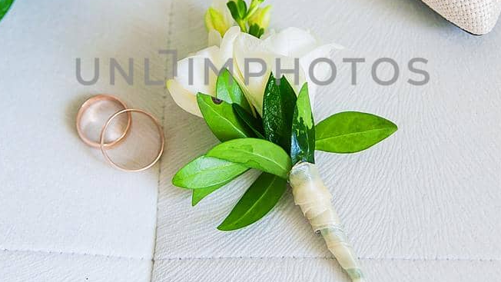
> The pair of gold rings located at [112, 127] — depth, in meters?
roughly 0.375 m
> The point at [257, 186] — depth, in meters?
roughly 0.351 m
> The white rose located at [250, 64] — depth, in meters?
roughly 0.344 m
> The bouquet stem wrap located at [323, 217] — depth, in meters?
roughly 0.340 m
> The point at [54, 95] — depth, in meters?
roughly 0.381 m
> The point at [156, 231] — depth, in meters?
roughly 0.359 m
